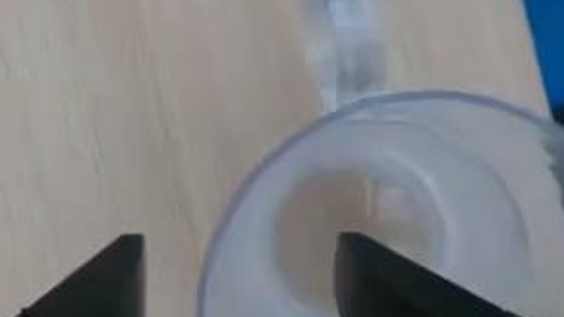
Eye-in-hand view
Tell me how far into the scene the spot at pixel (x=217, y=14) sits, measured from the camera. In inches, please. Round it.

7 inches

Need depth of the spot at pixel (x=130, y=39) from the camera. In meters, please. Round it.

0.17 meters

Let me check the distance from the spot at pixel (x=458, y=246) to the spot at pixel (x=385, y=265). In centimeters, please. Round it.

9 centimeters

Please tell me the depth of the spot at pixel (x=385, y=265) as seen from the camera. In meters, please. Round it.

0.09 meters

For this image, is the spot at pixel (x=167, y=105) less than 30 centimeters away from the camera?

yes

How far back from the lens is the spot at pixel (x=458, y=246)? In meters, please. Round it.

0.18 meters

